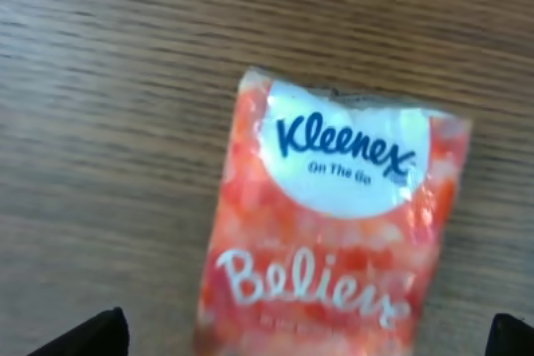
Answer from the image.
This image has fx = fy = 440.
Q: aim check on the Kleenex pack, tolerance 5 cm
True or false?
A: true
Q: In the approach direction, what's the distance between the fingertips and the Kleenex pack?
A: 0.8 cm
